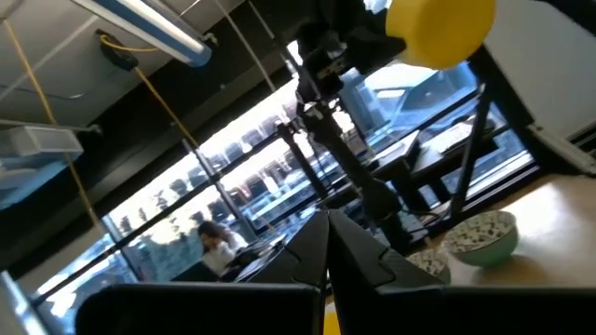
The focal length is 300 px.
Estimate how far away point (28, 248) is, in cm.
349.9
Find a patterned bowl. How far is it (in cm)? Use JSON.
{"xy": [482, 231], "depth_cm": 54.4}
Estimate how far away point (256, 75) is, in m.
3.197
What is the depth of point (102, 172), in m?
3.427
